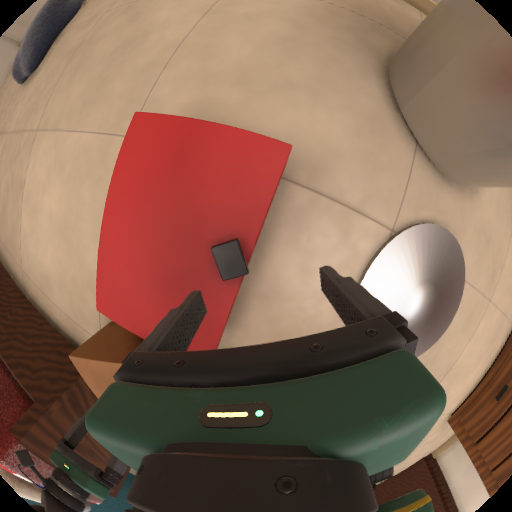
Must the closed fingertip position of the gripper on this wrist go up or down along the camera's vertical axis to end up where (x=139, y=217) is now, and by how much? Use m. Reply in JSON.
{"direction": "up", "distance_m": 0.085}

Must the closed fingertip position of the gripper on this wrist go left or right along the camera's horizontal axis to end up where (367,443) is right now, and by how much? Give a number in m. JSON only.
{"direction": "right", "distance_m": 0.019}

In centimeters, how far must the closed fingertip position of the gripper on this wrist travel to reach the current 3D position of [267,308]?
23.1

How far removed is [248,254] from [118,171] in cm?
22.8

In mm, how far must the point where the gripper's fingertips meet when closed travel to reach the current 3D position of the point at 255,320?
249

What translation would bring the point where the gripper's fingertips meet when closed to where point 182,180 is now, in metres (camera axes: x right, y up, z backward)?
(-0.097, 0.127, -0.048)

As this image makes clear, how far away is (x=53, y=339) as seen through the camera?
1.427 feet

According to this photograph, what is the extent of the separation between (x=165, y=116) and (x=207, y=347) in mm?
340

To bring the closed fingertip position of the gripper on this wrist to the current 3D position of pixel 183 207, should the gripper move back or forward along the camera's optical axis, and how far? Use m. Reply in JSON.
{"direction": "forward", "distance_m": 0.056}

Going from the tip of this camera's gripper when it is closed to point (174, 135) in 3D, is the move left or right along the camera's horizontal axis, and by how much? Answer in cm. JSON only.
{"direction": "left", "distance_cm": 11.1}

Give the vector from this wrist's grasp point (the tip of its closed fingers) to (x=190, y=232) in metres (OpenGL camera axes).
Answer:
(-0.087, 0.062, -0.062)

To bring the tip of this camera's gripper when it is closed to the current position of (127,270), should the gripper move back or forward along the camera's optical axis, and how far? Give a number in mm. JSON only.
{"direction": "forward", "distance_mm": 81}

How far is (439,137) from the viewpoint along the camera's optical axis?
226 mm

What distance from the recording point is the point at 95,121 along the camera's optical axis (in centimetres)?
33.0

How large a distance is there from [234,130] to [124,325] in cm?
35.0

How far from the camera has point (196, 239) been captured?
0.25m

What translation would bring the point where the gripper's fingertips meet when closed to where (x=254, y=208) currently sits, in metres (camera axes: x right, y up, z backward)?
(-0.006, 0.088, -0.050)

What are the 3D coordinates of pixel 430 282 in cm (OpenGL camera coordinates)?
(39.9, -6.1, -34.1)

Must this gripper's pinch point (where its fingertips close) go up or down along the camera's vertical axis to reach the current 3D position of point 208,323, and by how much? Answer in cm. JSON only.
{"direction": "down", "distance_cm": 6.3}

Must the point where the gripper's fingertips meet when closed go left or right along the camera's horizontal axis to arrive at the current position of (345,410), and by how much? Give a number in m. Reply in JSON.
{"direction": "right", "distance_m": 0.016}
